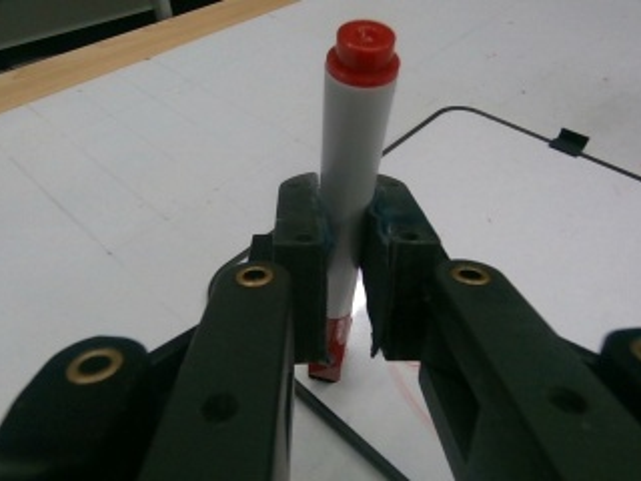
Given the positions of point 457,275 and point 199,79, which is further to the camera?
point 199,79

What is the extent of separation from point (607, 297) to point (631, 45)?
287 millimetres

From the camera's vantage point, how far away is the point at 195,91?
28.8cm

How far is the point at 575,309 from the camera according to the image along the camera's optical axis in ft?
0.57

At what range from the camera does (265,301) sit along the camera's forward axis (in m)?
0.07

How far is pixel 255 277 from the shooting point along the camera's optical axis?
0.261 ft

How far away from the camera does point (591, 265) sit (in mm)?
189

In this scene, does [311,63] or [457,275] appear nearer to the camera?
[457,275]

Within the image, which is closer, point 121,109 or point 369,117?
point 369,117

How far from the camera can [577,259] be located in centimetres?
19.1

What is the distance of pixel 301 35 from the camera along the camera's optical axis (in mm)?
351

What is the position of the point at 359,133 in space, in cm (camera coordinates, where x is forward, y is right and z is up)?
(8.5, 0.8, 2.1)

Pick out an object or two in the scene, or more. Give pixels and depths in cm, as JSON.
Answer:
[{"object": "red end cap", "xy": [365, 57], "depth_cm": 7.4}]

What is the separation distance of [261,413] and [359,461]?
0.10 metres

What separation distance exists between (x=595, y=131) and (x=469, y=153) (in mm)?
92

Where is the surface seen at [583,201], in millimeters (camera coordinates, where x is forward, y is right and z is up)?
(218, 132, 20)

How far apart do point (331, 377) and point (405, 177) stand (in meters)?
0.12

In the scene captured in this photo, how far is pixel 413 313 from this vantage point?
3.46 inches
